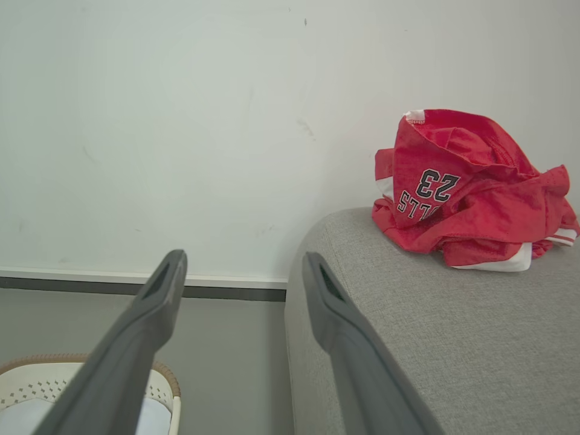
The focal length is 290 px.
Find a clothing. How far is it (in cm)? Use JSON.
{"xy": [470, 204], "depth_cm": 29.7}
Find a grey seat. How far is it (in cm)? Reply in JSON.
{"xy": [510, 343], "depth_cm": 22.5}
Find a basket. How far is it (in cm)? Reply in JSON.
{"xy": [35, 376], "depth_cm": 44.9}
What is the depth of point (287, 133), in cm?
55.1
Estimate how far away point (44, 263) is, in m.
0.745
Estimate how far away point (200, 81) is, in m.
0.509
